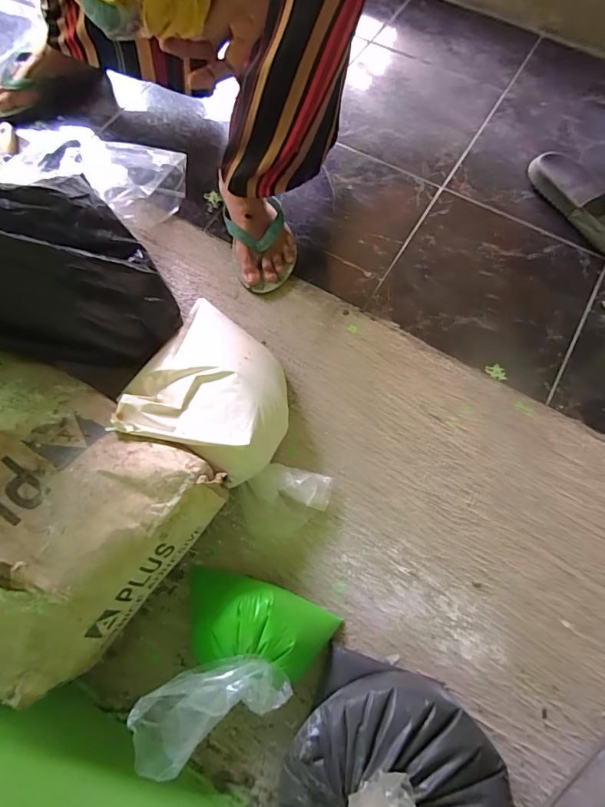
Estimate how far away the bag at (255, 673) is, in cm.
42.5
